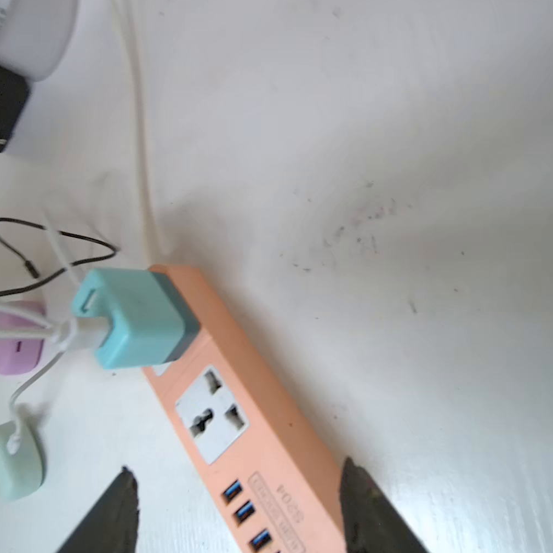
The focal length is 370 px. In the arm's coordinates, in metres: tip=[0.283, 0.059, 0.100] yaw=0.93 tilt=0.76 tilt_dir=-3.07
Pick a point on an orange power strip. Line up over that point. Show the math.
Orange power strip: pixel (275, 417)
Where the gripper would land: (341, 416)
Error right in the image ≈ -0.024 m
Error up in the image ≈ 0.000 m
Image right, in the arm's axes = (cos(yaw), sin(yaw)) = (cos(0.93), sin(0.93)) = (0.598, 0.802)
Image up, in the arm's axes = (-sin(yaw), cos(yaw)) = (-0.802, 0.598)
Move = error right * image right + error up * image up = -0.024 * (0.598, 0.802) + 0.000 * (-0.802, 0.598) = (-0.014, -0.019) m
Goal = tip + move = (0.283, 0.059) + (-0.014, -0.019) = (0.269, 0.040) m
Distance to move = sqrt((-0.014)^2 + (-0.019)^2) = 0.024 m
Already lined up (within 0.02 m)? 0.024 >= 0.02, so no
